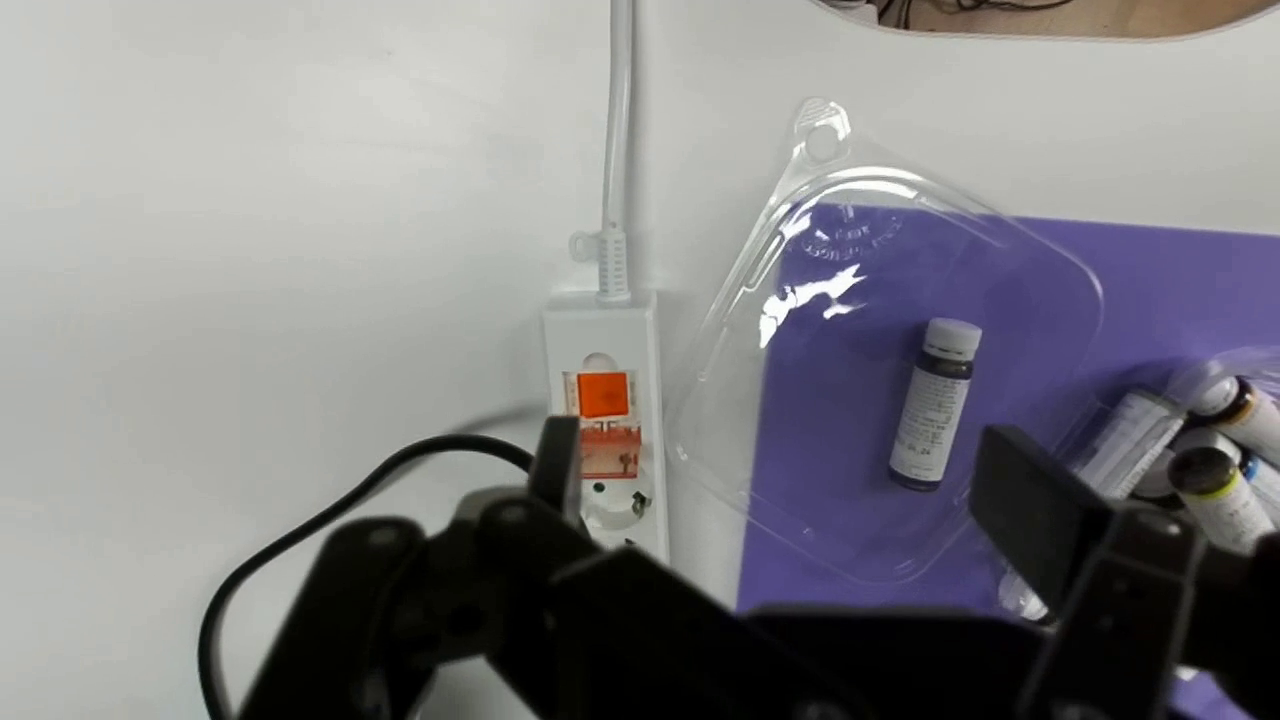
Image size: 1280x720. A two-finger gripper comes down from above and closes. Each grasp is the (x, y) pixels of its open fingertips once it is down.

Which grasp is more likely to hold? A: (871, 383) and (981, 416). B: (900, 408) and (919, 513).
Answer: A

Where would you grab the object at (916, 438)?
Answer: [[879, 393], [973, 408]]

